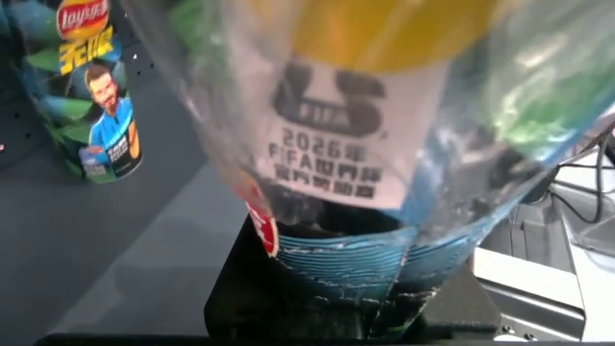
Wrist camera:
Range to the spot at pixel (20, 60)?
(1) 56 mm
(2) 109 mm
(3) 405 mm
(4) 210 mm
(4) 210 mm
Please report the distance between the lens and the spot at pixel (48, 56).
(1) 214 mm
(2) 119 mm
(1) 214 mm
Estimate depth: the spot at pixel (85, 185).
(1) 489 mm
(2) 295 mm
(3) 809 mm
(4) 1340 mm
(2) 295 mm
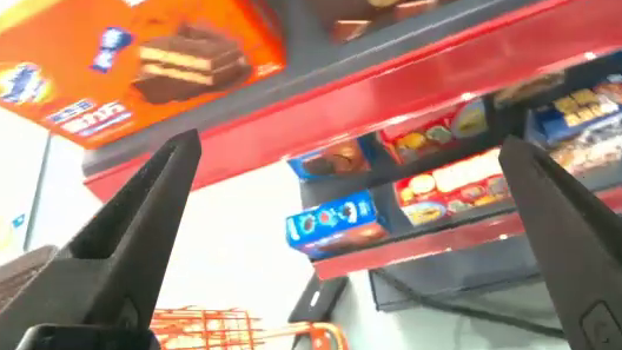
Range to the spot at pixel (339, 73)?
(1) 223 mm
(2) 448 mm
(1) 223 mm
Please report the distance between the lens and the spot at pixel (394, 87).
(1) 221 mm
(2) 421 mm
(3) 116 mm
(1) 221 mm
Estimate depth: the spot at pixel (445, 35).
(1) 203 mm
(2) 43 mm
(3) 93 mm
(1) 203 mm
